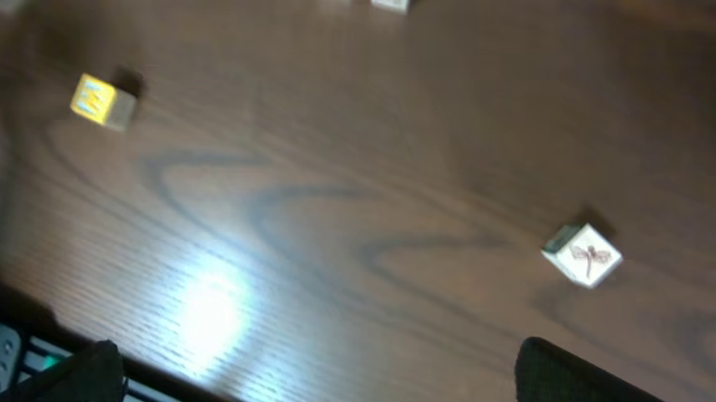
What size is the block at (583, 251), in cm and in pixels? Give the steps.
Physical size ≈ 3.4 cm
Edges: (563, 272), (600, 235)
Apparent size = sqrt((600 - 563)^2 + (272 - 235)^2) = 52 px
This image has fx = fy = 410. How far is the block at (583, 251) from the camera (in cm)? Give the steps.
Depth = focal length * physical size / apparent size = 410 * 3.4 / 52 = 26.8 cm
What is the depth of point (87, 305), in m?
0.35
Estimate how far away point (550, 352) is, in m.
0.08
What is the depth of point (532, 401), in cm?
8.9
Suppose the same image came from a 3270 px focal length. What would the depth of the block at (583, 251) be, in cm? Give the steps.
Depth = focal length * physical size / apparent size = 3270 * 3.4 / 52 = 213.8 cm
